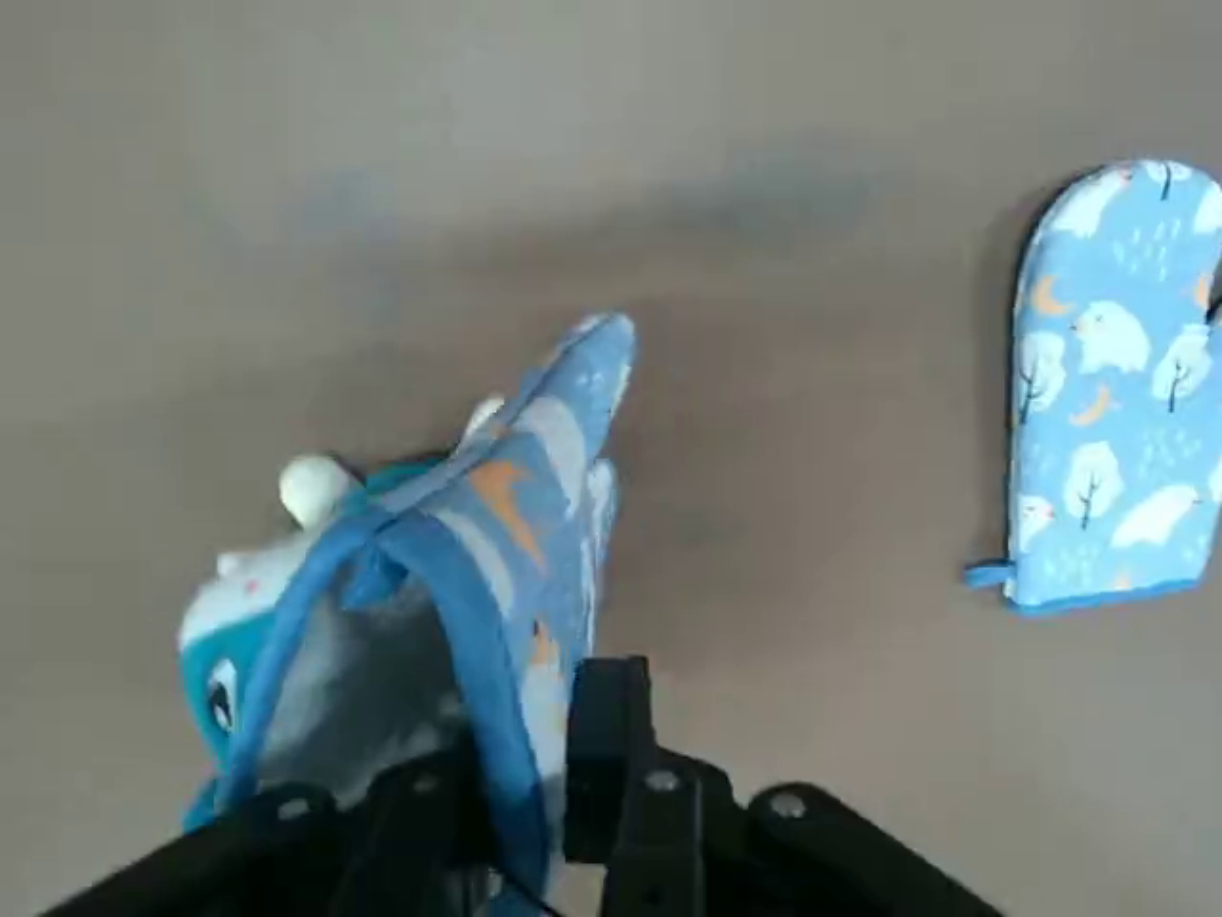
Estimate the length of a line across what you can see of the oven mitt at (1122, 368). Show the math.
Actual span ≈ 26.1 cm
Endpoints: (1081, 606), (1159, 160)
Span in the image = √((1159 − 1081)² + (606 − 160)²) = 453 px
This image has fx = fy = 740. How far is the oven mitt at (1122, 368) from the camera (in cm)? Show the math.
Depth = focal length × actual span / span in the image = 740 × 26.1 / 453 = 42.6 cm
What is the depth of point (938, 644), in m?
0.487
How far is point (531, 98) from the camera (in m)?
0.340
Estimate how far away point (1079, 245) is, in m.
0.368
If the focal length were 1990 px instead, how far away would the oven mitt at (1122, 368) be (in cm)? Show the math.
Depth = focal length × actual span / span in the image = 1990 × 26.1 / 453 = 114.7 cm
